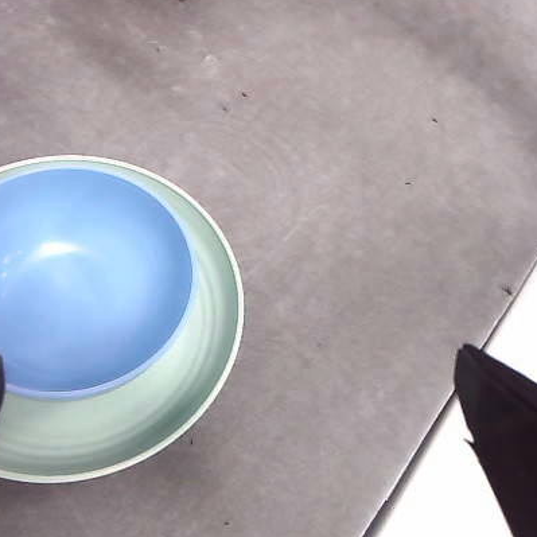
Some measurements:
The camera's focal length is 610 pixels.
**Question:** quick one: in the image, would the blue bowl at (62, 271) go down or up to get to the green plate at (47, 440)?
1: up 2: down
**Answer:** 2

**Question:** For alignment with the gripper, which side of the frame should the blue bowl at (62, 271) be shifted toward?
1: left 2: right
**Answer:** 2

**Question:** For avoiding the green plate at (47, 440), which lateral direction is correct for the gripper?
1: right 2: left
**Answer:** 1

